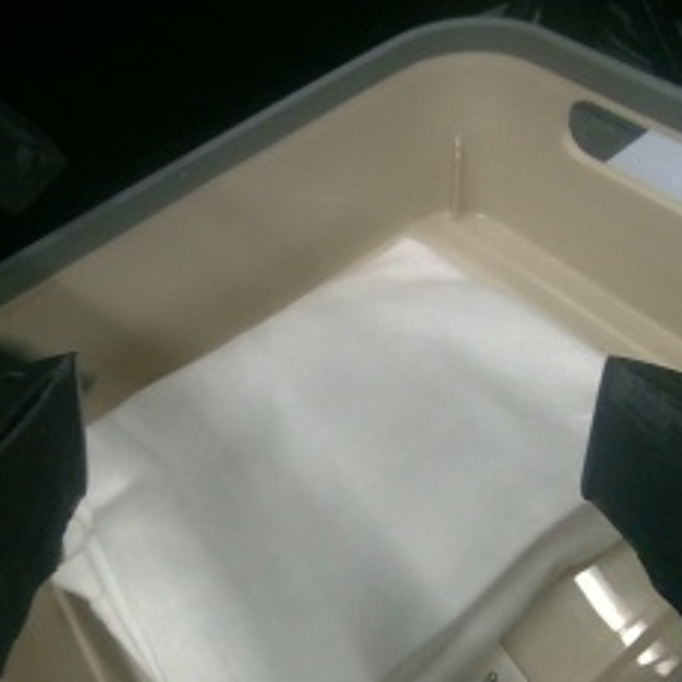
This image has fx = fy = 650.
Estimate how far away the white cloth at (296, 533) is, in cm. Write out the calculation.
Physical size ≈ 16.9 cm
Edge pixels: (145, 670), (538, 314)
Apparent size = √((538 − 145)² + (670 − 314)²) = 530 px
Depth = focal length × physical size / apparent size = 650 × 16.9 / 530 = 20.7 cm
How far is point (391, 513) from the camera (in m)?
0.19
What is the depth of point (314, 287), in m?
0.29
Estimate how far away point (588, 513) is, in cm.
17.2
